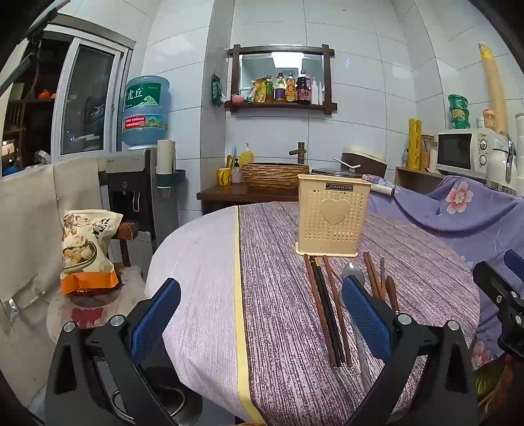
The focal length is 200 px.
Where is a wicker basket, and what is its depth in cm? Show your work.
Location: (270, 176)
Opposite edges: (275, 163), (275, 190)
Apparent size = 190 − 163 = 27 px
True size ≈ 13.6 cm
Distance from the camera = focal length × true size ÷ apparent size = 200 × 13.6 ÷ 27 = 100.7 cm
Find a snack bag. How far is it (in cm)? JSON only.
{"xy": [90, 237], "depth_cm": 37.4}
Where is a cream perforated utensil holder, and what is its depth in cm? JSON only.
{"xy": [331, 203], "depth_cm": 35.6}
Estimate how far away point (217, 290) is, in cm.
28.4
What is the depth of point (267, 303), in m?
0.26
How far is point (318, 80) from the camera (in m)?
1.14
